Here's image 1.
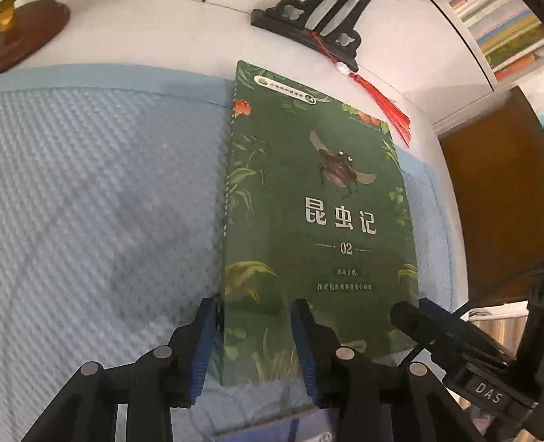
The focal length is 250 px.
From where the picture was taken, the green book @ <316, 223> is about 147 millimeters away.
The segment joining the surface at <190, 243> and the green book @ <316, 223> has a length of 73 millimeters.
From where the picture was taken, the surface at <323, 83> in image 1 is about 222 millimeters away.
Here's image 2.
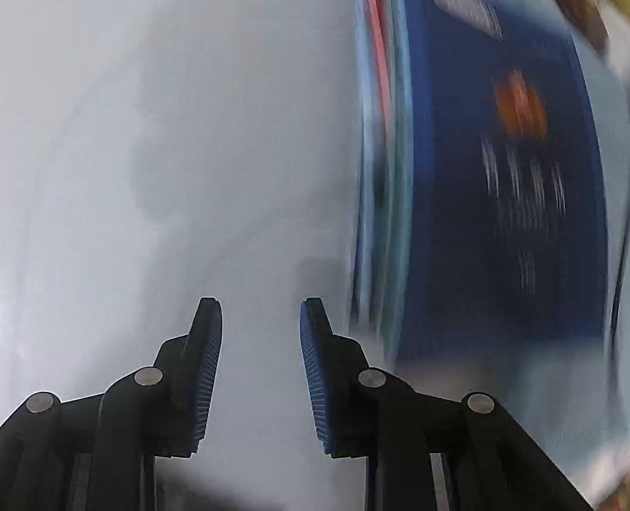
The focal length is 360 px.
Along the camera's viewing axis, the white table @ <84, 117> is 159 millimeters out.
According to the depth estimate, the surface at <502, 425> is 68 millimeters from the camera.
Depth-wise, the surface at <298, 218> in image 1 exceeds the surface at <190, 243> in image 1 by 27 millimeters.
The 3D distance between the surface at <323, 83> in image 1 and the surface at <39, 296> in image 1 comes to 276 millimeters.
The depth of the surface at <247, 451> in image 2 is 180 millimeters.
